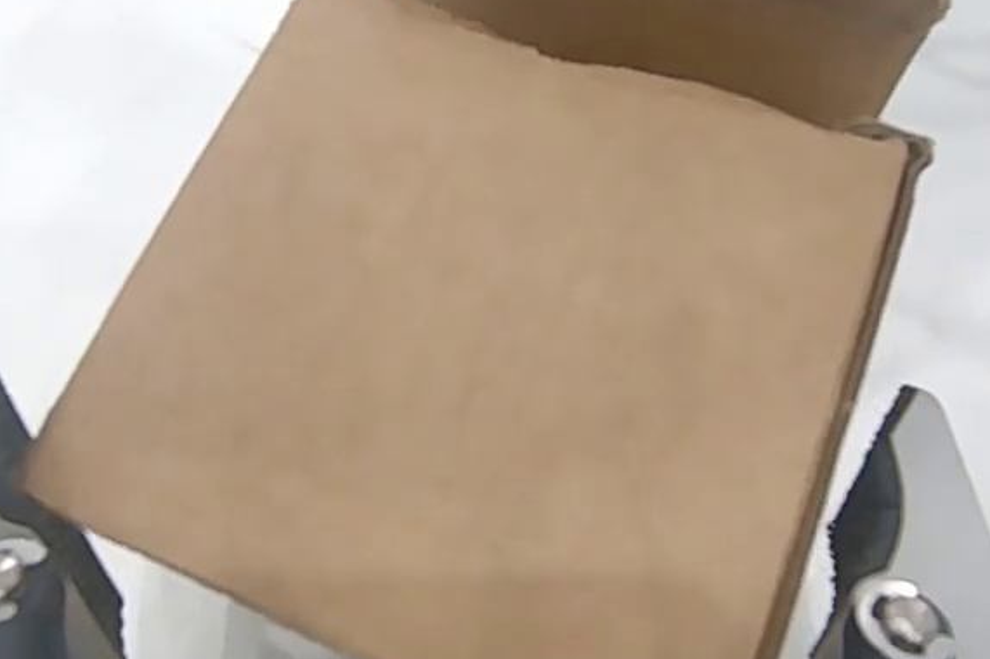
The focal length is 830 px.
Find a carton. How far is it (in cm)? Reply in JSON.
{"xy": [512, 257], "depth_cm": 10.4}
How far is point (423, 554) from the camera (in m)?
0.086
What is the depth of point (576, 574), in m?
0.085
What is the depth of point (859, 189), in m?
0.107
